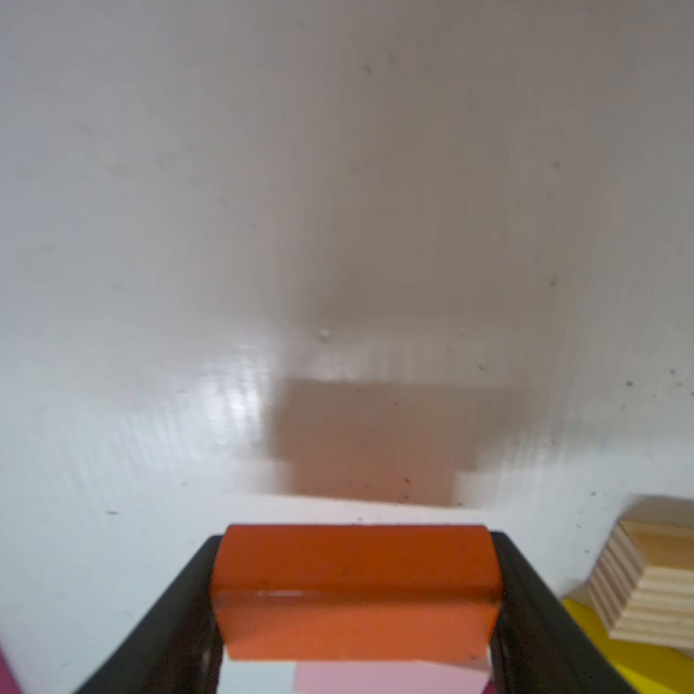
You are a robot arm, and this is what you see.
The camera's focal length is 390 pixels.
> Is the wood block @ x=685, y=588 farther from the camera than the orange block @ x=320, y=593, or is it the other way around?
wood block
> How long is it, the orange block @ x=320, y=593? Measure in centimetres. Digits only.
5.9
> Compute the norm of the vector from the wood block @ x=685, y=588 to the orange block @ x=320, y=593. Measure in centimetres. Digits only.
9.8
